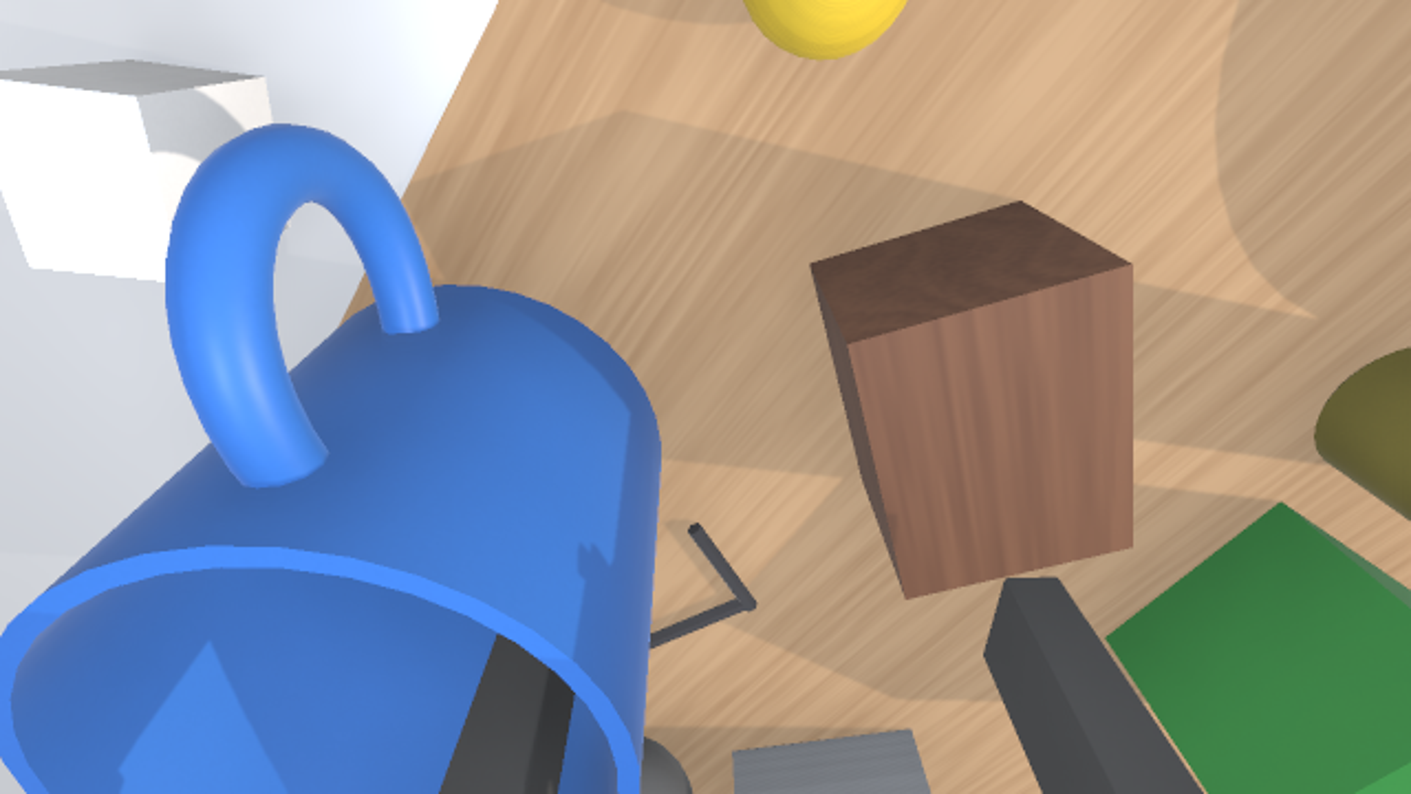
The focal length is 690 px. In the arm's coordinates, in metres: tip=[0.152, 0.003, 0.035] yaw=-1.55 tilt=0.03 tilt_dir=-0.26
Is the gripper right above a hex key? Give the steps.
Hex key: at (717, 612)
Where the gripper would land: (758, 458)
Gap right in the image ~ -0.010 m
Gap up in the image ~ -0.048 m
Image right, in the arm's axes = (cos(yaw), sin(yaw)) = (cos(-1.55), sin(-1.55)) = (0.021, -1.000)
Image up, in the arm's axes = (-sin(yaw), cos(yaw)) = (1.000, 0.021)
Move = gap right * image right + gap up * image up = -0.010 * (0.021, -1.000) + (-0.048) * (1.000, 0.021) = (-0.048, 0.009) m
New position = tip + move = (0.152, 0.003) + (-0.048, 0.009) = (0.104, 0.012) m
Length of the move = sqrt((-0.048)**2 + 0.009**2) = 0.049 m
Lined up (within 0.02 m)? 0.049 >= 0.02, so no
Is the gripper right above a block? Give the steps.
Block: at (986, 393)
Where the gripper would land: (758, 458)
Gap right in the image ~ 0.033 m
Gap up in the image ~ 0.038 m
Image right, in the arm's axes = (cos(yaw), sin(yaw)) = (cos(-1.55), sin(-1.55)) = (0.021, -1.000)
Image up, in the arm's axes = (-sin(yaw), cos(yaw)) = (1.000, 0.021)
Move = gap right * image right + gap up * image up = 0.033 * (0.021, -1.000) + 0.038 * (1.000, 0.021) = (0.039, -0.032) m
New position = tip + move = (0.152, 0.003) + (0.039, -0.032) = (0.191, -0.029) m
Length of the move = sqrt(0.039**2 + (-0.032)**2) = 0.050 m
Lined up (within 0.02 m)? 0.050 >= 0.02, so no
